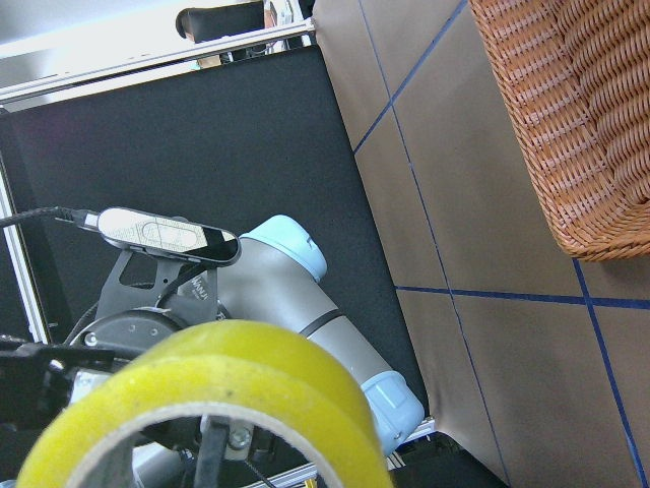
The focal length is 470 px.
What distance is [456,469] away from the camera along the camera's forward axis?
1.068 meters

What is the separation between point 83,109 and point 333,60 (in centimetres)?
68.8

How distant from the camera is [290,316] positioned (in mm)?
447

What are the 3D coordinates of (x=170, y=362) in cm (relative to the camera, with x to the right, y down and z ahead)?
(-4.2, 3.2, 12.6)

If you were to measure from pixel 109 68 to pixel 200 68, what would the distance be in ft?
0.775

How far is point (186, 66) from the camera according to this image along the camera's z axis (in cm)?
131.5

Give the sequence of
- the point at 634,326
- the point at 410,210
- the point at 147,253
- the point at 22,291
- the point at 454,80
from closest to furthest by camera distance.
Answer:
1. the point at 147,253
2. the point at 634,326
3. the point at 454,80
4. the point at 410,210
5. the point at 22,291

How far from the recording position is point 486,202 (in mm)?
701

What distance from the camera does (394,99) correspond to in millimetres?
931

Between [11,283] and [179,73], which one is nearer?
[11,283]

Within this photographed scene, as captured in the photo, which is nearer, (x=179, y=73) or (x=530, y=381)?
(x=530, y=381)

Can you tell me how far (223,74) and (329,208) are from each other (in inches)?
18.93

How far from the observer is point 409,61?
0.815 m

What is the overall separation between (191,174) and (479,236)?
847 mm

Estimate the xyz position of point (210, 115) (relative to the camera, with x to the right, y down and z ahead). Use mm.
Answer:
(-324, -356, 1316)

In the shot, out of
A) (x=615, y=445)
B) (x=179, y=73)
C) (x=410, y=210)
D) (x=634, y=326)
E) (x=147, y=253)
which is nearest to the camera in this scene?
(x=147, y=253)

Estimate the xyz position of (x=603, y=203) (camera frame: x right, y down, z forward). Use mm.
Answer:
(261, -36, 442)

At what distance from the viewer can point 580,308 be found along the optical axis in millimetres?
559

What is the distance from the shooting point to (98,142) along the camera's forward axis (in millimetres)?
1271

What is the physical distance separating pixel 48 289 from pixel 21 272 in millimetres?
73

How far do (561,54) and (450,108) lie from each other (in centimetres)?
27.6

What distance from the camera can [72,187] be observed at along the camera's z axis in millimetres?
1255

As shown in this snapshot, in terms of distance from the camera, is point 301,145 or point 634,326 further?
point 301,145
